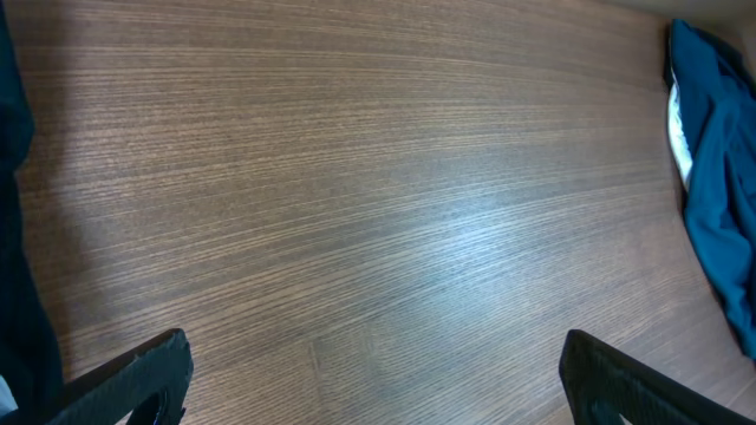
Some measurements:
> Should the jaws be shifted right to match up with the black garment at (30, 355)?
no
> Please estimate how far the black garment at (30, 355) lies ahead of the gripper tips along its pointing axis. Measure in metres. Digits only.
0.041
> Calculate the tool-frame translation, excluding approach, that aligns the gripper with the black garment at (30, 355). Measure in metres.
0.140 to the left, 0.047 down
